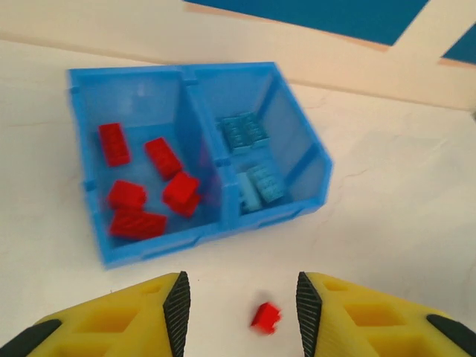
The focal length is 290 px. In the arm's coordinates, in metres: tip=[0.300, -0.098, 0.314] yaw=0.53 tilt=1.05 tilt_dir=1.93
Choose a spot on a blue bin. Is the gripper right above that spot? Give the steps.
Blue bin: pixel (179, 103)
Spot straight below the gripper: (172, 345)
Gap right in the image ≈ -0.030 m (measured in the arm's xy plane; from this camera angle, the point appears right of the landing spot)
Gap up in the image ≈ 0.314 m
Image right, in the arm's axes = (cos(yaw), sin(yaw)) = (cos(0.53), sin(0.53)) = (0.863, 0.506)
Image up, in the arm's axes = (-sin(yaw), cos(yaw)) = (-0.506, 0.863)
Move = gap right * image right + gap up * image up = -0.030 * (0.863, 0.506) + 0.314 * (-0.506, 0.863) = (-0.185, 0.256) m
New position = tip + move = (0.300, -0.098) + (-0.185, 0.256) = (0.115, 0.158) m
Length of the move = sqrt((-0.185)^2 + 0.256^2) = 0.316 m
Lined up (within 0.02 m)? 0.316 >= 0.02, so no
